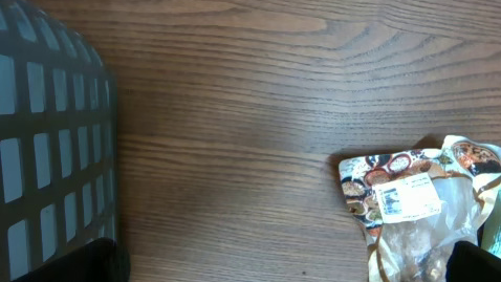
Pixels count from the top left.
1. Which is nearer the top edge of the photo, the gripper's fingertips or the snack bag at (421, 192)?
The snack bag at (421, 192).
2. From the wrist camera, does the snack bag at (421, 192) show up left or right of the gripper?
Right.
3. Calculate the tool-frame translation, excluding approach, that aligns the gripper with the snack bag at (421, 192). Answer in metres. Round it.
Right by 0.11 metres, down by 0.10 metres.
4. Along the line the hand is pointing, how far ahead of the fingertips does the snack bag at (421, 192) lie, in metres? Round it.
0.17 metres.
